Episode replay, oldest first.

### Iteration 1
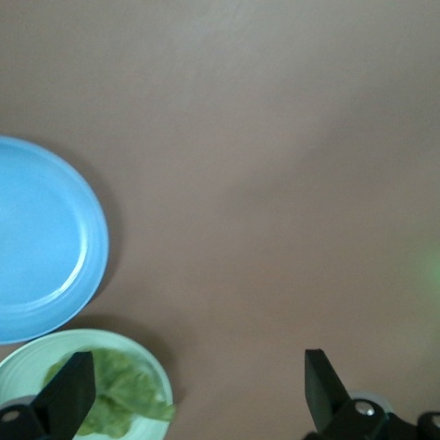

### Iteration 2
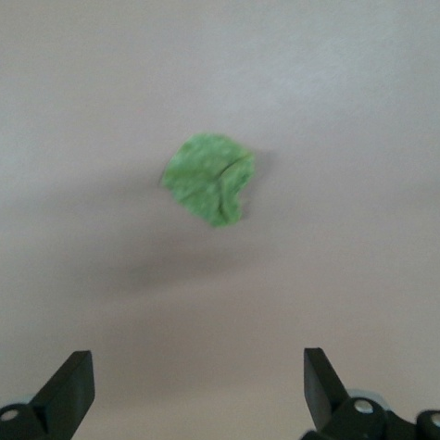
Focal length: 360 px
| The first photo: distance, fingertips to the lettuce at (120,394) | 10.6 inches |
